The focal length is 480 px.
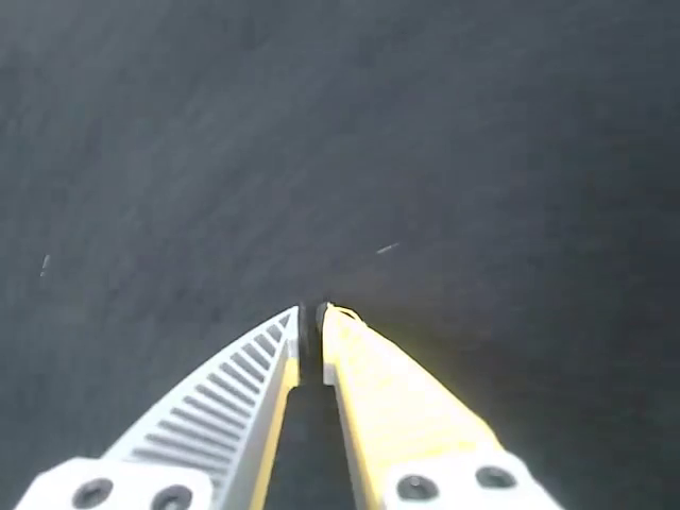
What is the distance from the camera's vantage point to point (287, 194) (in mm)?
120

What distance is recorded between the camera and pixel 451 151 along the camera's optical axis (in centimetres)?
11.7

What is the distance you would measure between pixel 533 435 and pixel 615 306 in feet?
0.13

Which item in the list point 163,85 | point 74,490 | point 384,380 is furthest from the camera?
point 163,85

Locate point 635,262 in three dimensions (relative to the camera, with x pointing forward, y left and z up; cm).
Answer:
(11.9, -7.5, -0.3)

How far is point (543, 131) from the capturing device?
11.5 cm

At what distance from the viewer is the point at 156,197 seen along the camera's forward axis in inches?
4.79

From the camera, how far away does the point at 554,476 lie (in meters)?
0.13

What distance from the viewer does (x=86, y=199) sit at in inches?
4.82

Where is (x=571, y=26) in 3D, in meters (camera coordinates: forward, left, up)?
(0.112, -0.056, 0.052)

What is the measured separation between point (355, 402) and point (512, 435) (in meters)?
0.06

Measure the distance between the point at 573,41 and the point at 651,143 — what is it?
3.1cm

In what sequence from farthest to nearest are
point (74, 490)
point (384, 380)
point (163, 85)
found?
point (163, 85) → point (384, 380) → point (74, 490)

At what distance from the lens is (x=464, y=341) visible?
123 mm

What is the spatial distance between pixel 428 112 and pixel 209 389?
3.13 inches

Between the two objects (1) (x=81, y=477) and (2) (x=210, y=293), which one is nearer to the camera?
(1) (x=81, y=477)

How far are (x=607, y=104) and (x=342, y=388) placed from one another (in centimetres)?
9.0

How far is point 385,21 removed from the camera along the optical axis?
0.11 m

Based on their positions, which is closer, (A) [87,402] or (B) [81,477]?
(B) [81,477]

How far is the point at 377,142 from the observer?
0.385 feet

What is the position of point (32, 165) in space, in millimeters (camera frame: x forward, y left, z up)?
(122, 74, 21)

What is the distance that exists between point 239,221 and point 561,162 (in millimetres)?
80

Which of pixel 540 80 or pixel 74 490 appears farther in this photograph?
pixel 540 80
